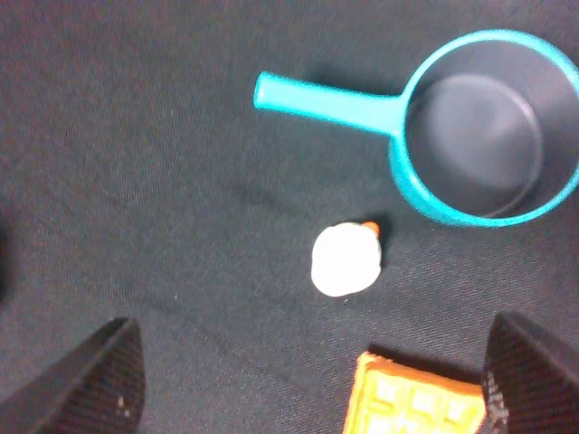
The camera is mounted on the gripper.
**Question:** Depth estimate for the point at (563, 185), please. Answer in metres. A rough figure will do.
**Answer:** 0.31

**Question:** what is distance of the point at (443, 34) to the camera
Answer in metres. A rough figure will do.
**Answer:** 0.38

**Question:** how far between the point at (403, 178) and the point at (331, 97)
Answer in metres. A rough figure will do.
**Answer:** 0.07

**Question:** Would you say the point at (403, 178) lies more than 0.6 m from where the camera is? Write 1 for yes and 0 for no.
**Answer:** 0

**Question:** Tell me the distance from the viewpoint to the point at (345, 194). Answer in metres. A rough figure will do.
**Answer:** 0.38

**Question:** Depth order question: does the point at (288, 327) come after the point at (331, 97) going away from the camera? Write 1 for yes and 0 for no.
**Answer:** 1

